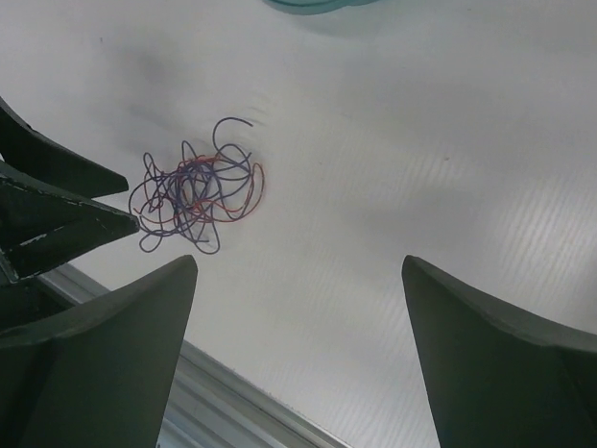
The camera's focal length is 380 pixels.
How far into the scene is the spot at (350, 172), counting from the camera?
Looks like 30.4 centimeters.

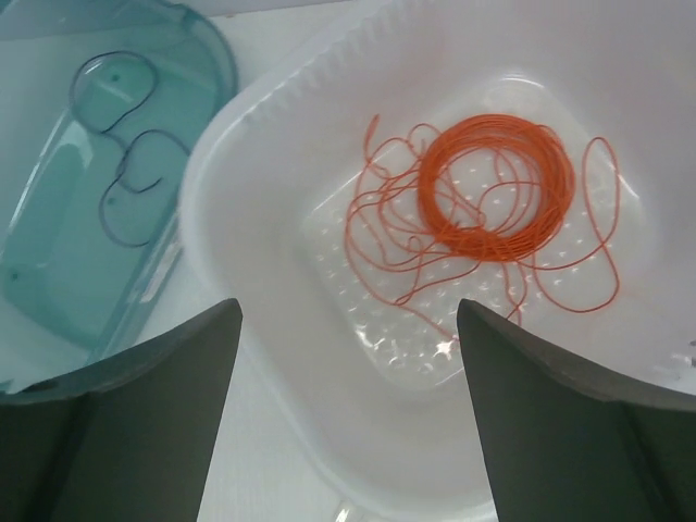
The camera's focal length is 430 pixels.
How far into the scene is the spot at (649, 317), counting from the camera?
Looks like 35.7 centimeters.

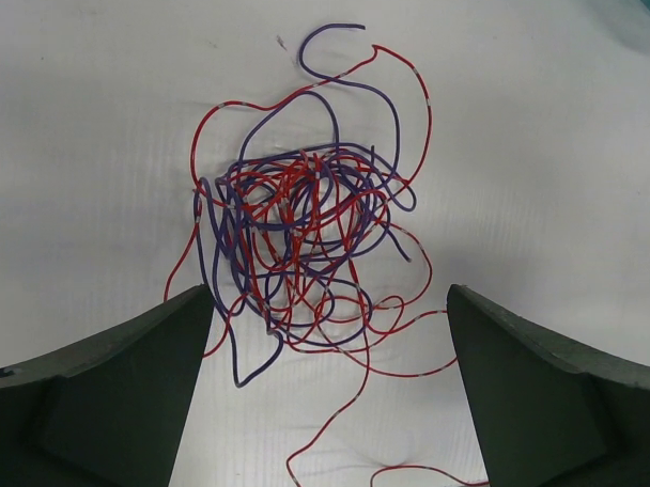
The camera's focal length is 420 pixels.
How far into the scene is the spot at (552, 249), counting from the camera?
Looks like 29.2 centimeters.

